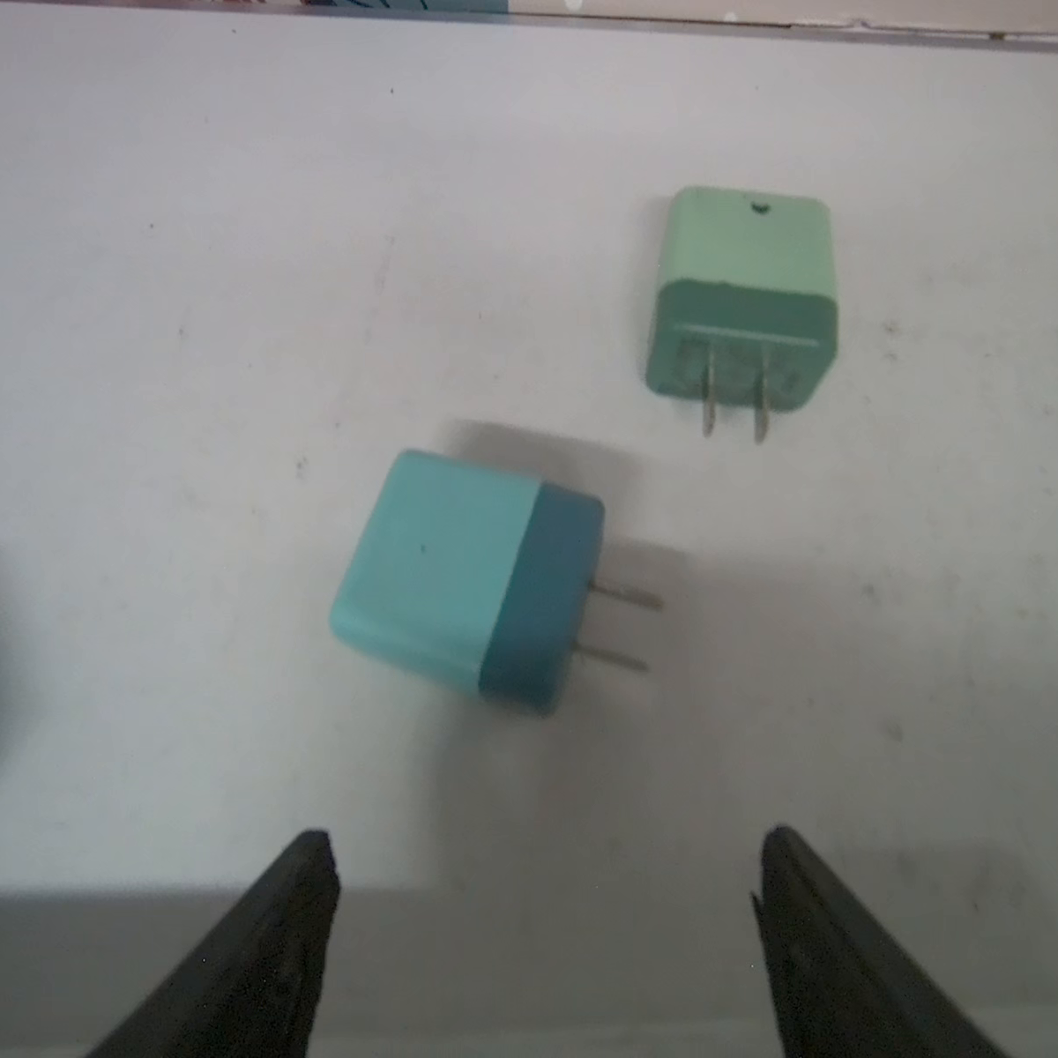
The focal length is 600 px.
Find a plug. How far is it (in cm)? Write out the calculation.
Position in the image: (745, 299)
Endpoints: (656, 303), (836, 327)
Size in pixels = sqrt((836 - 656)**2 + (327 - 303)**2) = 182 px
Actual size ~ 4.0 cm
Depth = focal length * actual size / size in pixels = 600 * 4.0 / 182 = 13.2 cm
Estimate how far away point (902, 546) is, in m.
0.14
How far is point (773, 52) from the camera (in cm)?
20.7
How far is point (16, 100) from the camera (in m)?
0.20
